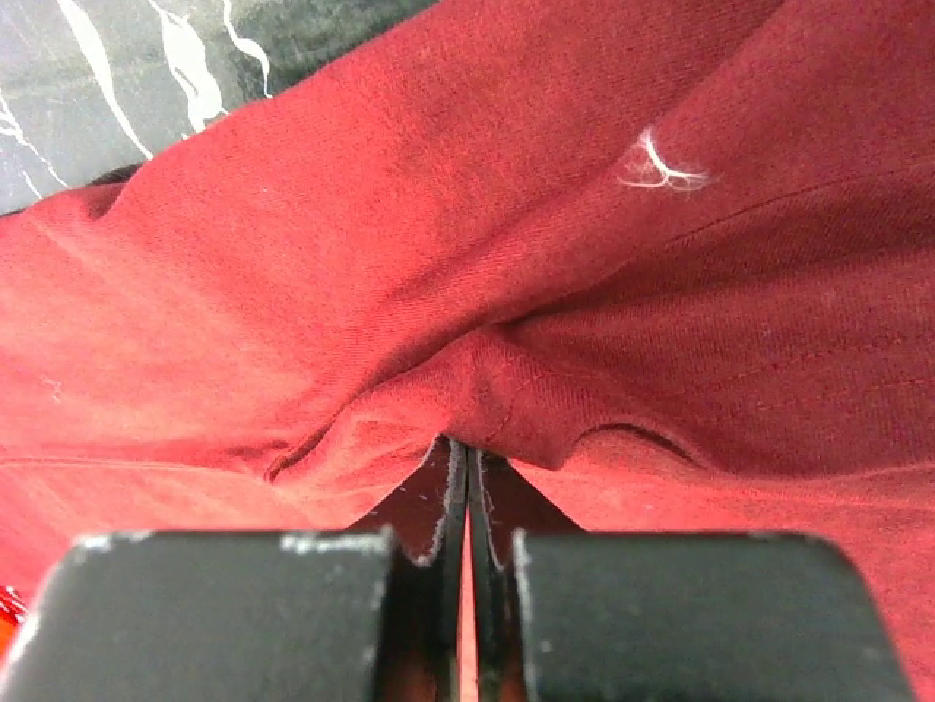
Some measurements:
(1) What's the sideways correction so the jaws line up with the maroon cloth near (420, 244)?
Solution: left: 1 cm
(2) Along the gripper's pointing direction, would the maroon cloth near (420, 244) lie beyond a 3 cm advance? Yes or no?
Solution: no
